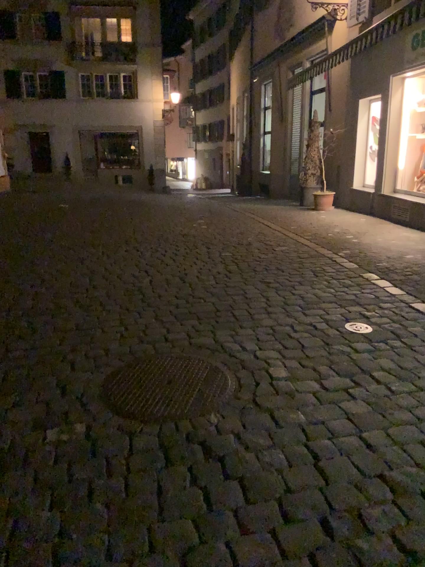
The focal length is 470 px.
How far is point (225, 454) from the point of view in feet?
6.55

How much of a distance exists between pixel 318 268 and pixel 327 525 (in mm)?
3516

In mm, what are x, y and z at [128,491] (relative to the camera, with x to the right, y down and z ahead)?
(-322, 830, 1812)

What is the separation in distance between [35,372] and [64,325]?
706 mm

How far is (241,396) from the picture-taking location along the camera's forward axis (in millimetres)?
2439

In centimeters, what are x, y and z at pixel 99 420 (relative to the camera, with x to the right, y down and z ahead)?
(-53, 68, 223)

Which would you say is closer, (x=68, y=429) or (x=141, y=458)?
(x=141, y=458)

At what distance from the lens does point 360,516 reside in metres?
1.70

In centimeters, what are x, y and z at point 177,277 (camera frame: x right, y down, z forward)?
(-34, 0, 468)

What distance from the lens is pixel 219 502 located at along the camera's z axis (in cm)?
176

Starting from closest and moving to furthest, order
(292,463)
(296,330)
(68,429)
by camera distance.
(292,463)
(68,429)
(296,330)

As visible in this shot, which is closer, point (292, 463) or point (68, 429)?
point (292, 463)

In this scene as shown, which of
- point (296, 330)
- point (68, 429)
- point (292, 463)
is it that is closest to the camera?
point (292, 463)

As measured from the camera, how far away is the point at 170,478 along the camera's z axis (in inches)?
73.8

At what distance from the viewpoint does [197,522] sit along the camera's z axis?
1679 mm

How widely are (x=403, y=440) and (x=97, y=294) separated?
9.12 feet

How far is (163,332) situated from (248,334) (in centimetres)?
59

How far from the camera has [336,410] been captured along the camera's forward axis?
7.72 feet

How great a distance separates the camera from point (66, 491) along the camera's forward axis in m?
1.80

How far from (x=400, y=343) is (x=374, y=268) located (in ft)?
6.15

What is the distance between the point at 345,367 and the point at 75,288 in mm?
2555

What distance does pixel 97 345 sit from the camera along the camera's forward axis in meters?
3.05
